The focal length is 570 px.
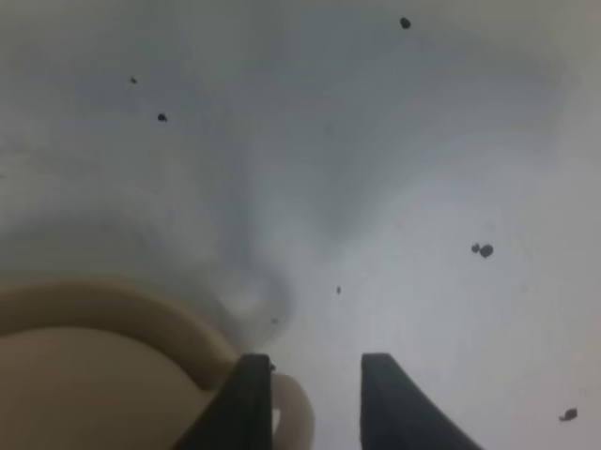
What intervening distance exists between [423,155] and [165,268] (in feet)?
0.274

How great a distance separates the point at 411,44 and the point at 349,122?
0.086 ft

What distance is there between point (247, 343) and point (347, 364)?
0.106 feet

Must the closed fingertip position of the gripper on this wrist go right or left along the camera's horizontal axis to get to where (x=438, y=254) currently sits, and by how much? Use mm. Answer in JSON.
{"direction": "right", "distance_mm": 36}

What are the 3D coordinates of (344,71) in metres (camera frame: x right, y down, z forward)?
(0.011, -0.043, 0.157)

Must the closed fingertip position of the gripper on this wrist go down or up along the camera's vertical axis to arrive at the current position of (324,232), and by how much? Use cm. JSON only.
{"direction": "up", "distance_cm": 2.9}

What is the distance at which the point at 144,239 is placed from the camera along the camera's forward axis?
6.74 inches

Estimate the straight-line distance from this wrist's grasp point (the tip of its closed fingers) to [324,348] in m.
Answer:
0.056

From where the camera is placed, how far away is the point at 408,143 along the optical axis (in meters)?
0.162

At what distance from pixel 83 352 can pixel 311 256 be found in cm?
6.9

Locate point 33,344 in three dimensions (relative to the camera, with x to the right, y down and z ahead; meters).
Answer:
(-0.073, 0.031, 0.154)

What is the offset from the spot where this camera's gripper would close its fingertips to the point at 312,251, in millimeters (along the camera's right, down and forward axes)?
(-1, -23, 47)

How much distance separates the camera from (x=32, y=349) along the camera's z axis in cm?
15.4

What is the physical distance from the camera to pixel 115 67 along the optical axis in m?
0.158

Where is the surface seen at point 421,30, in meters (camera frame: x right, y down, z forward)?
(0.031, -0.053, 0.154)

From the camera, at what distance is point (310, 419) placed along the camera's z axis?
0.185 meters

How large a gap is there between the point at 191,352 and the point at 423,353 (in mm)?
72

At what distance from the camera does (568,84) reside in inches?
6.17

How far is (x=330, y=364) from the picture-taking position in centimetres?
18.1

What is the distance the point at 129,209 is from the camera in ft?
0.554

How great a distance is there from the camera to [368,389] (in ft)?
0.355

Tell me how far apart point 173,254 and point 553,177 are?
11.3 cm
